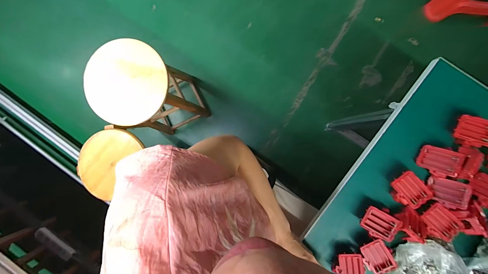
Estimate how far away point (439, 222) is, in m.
0.419
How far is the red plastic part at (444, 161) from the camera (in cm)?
42.8
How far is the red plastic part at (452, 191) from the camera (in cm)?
42.6
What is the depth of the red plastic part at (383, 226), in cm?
44.1
